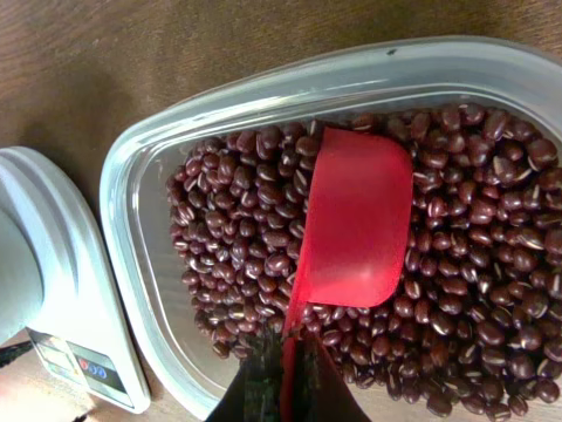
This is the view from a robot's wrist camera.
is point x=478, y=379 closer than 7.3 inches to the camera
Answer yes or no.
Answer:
yes
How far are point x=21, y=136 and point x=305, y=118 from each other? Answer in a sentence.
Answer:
The distance separating point x=21, y=136 and point x=305, y=118 is roughly 12.1 inches.
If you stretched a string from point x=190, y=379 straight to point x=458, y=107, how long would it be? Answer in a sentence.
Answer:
A straight line from point x=190, y=379 to point x=458, y=107 would be 5.4 inches long.
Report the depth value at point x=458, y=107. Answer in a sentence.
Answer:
The depth of point x=458, y=107 is 3.7 inches.
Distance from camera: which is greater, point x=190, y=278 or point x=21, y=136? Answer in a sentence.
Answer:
Comparing point x=21, y=136 and point x=190, y=278, the more distant object is point x=21, y=136.
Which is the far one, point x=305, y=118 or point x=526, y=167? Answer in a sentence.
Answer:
Of point x=305, y=118 and point x=526, y=167, the more remote from the camera is point x=305, y=118.
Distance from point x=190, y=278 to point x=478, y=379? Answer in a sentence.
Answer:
The actual distance between point x=478, y=379 and point x=190, y=278 is close to 4.4 inches.
